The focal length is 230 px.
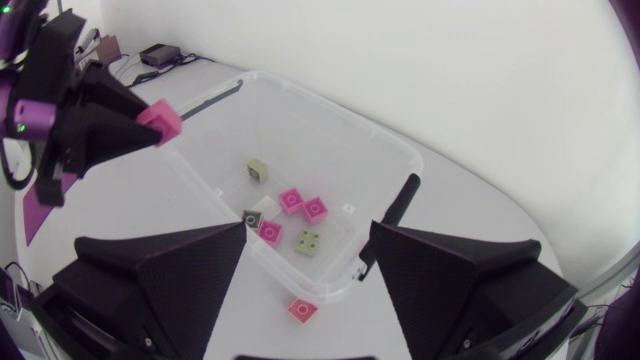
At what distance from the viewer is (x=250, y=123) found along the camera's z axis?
370 millimetres

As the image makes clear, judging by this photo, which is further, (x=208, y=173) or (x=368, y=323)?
(x=208, y=173)

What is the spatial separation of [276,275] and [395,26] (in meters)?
0.48

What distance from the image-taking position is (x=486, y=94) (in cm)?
35.4

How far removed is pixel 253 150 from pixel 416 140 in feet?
1.30

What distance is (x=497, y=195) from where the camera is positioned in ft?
1.42

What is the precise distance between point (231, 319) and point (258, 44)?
2.228 feet

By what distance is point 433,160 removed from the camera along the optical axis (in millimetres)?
486

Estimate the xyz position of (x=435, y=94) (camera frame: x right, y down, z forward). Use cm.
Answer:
(27.5, -16.4, 43.1)

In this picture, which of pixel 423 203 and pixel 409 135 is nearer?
pixel 423 203

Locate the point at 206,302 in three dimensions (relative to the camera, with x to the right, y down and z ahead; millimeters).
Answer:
(-37, 48, 65)

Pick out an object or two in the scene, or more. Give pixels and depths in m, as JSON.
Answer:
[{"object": "container", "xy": [330, 110], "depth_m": 0.277}]

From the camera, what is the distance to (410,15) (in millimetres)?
346

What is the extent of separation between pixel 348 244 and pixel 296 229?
0.283 ft

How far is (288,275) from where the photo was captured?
0.477 feet

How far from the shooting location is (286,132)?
0.35 metres

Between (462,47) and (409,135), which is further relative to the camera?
(409,135)

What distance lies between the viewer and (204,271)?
6.6cm
